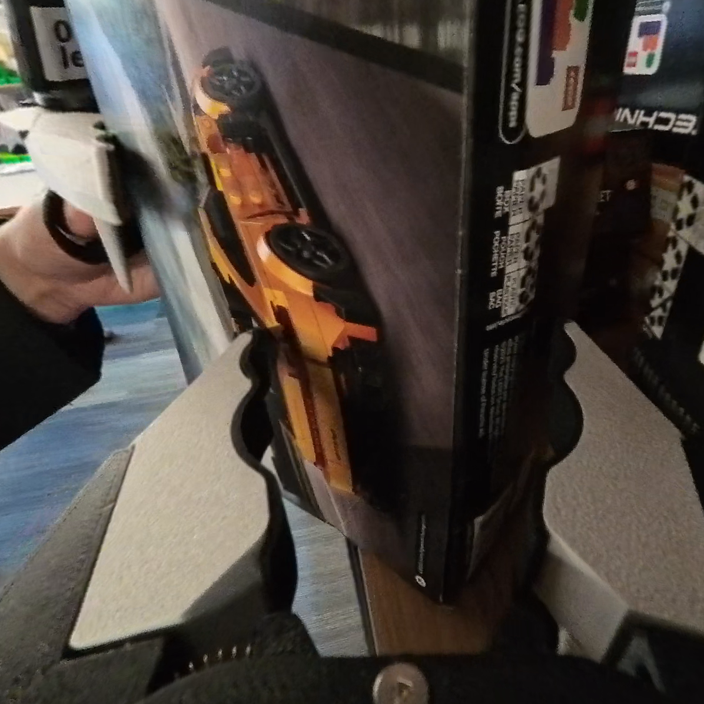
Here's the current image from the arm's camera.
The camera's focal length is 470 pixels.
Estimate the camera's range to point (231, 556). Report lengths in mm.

The camera is 70 mm from point (231, 556).

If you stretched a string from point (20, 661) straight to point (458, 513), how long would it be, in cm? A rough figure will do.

It comes to 10 cm.

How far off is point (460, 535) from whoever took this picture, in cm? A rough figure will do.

Its depth is about 14 cm.

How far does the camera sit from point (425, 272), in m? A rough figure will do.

Around 0.10 m.

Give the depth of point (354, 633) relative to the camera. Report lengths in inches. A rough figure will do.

Close to 51 in.

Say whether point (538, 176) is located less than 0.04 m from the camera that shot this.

no

